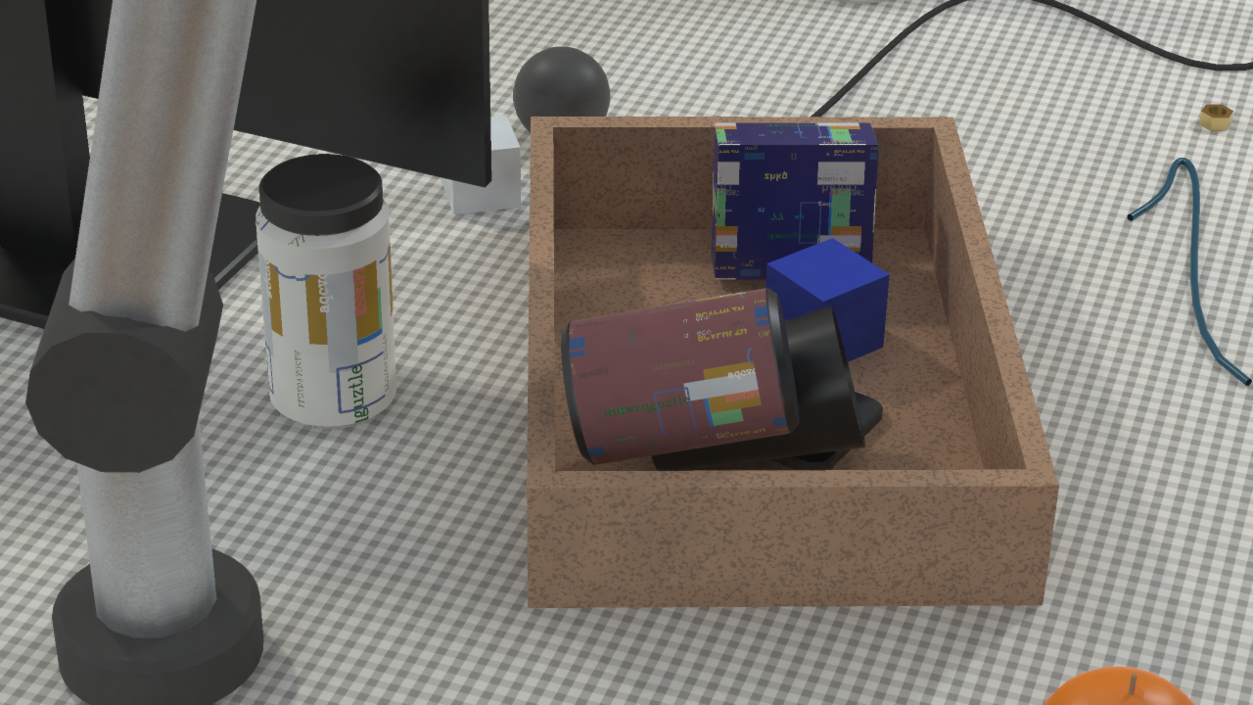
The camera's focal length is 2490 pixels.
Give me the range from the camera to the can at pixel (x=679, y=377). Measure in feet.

4.0 ft

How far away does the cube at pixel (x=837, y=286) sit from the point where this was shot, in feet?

4.6 ft

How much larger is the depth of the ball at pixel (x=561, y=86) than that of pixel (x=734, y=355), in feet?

1.3 ft

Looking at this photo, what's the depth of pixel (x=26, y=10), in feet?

4.6 ft

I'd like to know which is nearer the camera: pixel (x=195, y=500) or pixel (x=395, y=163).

Pixel (x=195, y=500)

